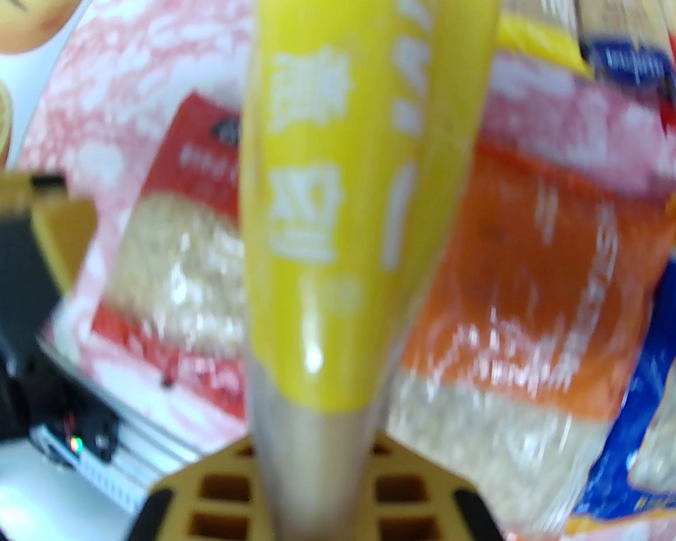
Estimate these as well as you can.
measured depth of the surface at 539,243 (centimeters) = 19.5
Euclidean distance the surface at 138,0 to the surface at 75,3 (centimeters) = 22.7
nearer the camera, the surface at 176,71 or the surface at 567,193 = surface at 567,193
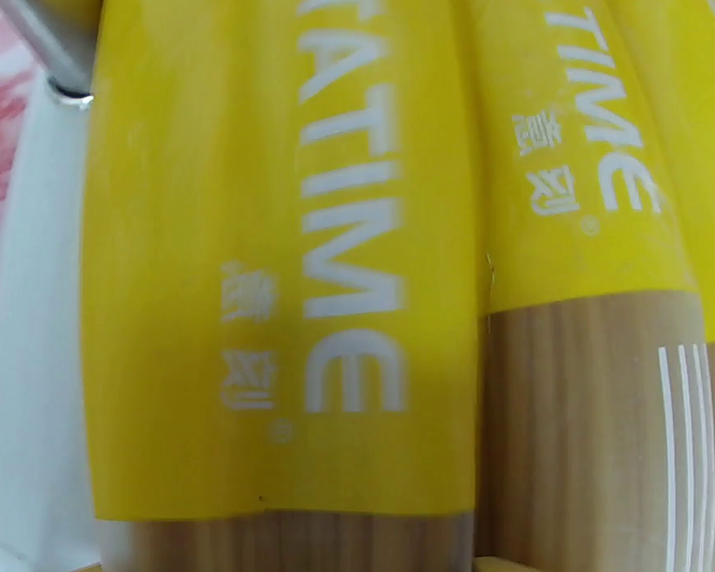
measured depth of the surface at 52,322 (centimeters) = 12.0
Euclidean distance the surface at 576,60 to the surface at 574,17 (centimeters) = 1.4
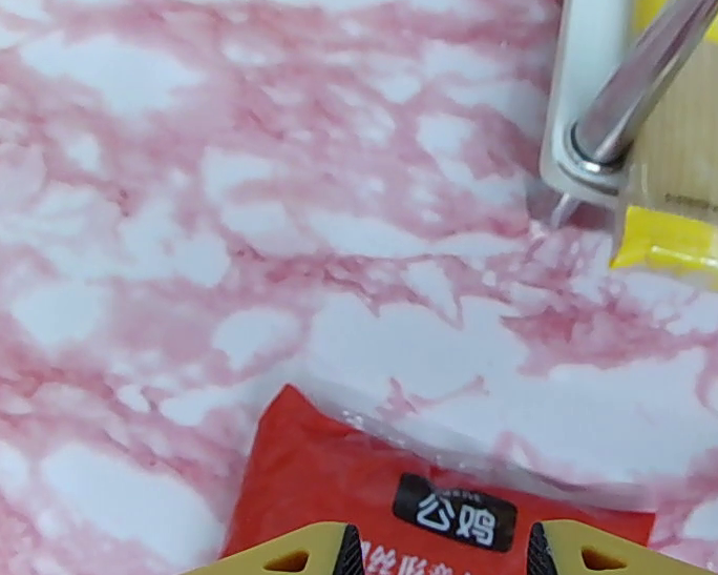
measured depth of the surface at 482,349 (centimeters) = 33.0
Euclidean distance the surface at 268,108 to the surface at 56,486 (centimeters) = 21.6
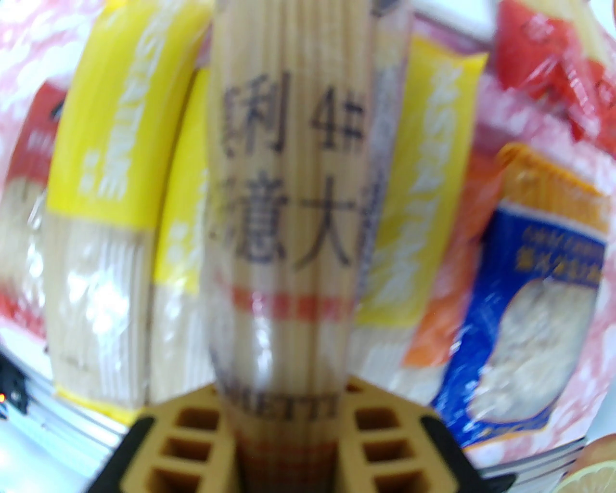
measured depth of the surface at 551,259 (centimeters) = 17.7
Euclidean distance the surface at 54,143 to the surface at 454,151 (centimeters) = 25.1
